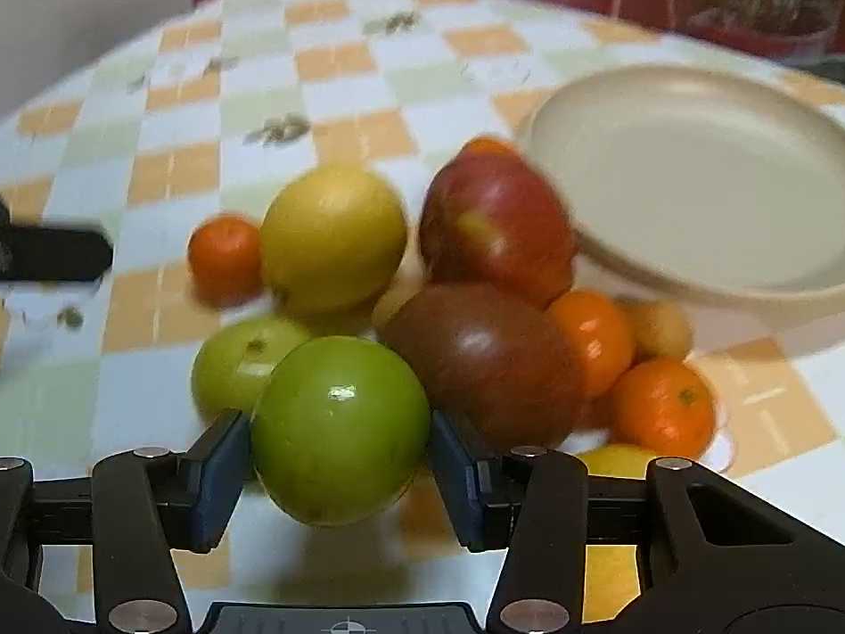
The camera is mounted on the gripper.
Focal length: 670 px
[request] Would panning the wrist camera slightly right bring the beige plate at pixel 700,179 nearer the image centre?
[reply] yes
[request] Compared with the lemon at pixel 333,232, does the green apple at pixel 343,413 need the focus ring turned more toward infinity?
[reply] no
[request] If the lemon were moved to exactly where the green apple at pixel 343,413 is, would it look bigger in the photo?
[reply] yes
[request] In a mirrored, selfie-style preview of this shot, which way from the lemon is the red apple at pixel 492,219: right or left?
[reply] left
[request] Which side of the red apple at pixel 492,219, left or right, should a spoon go if it must sit between the red apple at pixel 492,219 and the lemon in the picture?
[reply] left
[request] In pixel coordinates with the origin at the top-left and y increasing downward, which has the larger y value: the red apple at pixel 492,219 or the green apple at pixel 343,413?
[reply] the green apple
